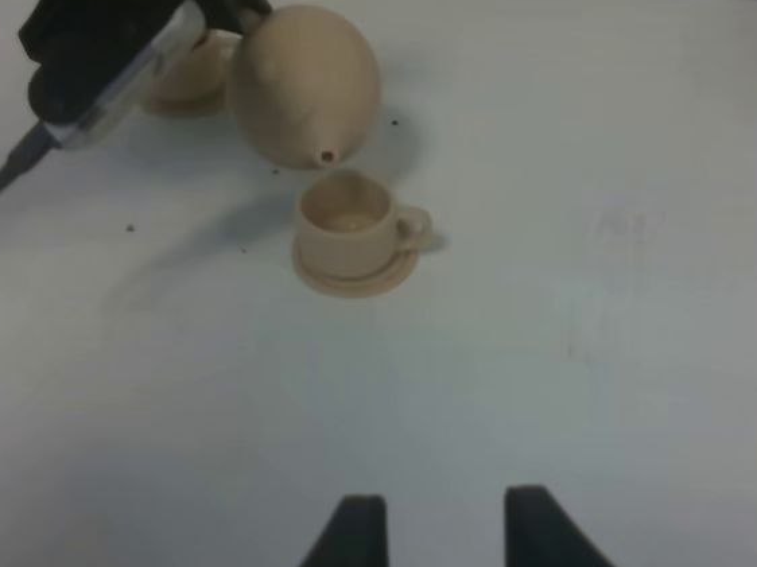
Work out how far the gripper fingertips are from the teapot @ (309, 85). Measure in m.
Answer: 0.327 meters
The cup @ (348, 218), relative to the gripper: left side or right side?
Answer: left
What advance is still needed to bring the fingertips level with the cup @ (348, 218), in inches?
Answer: 14.3 inches
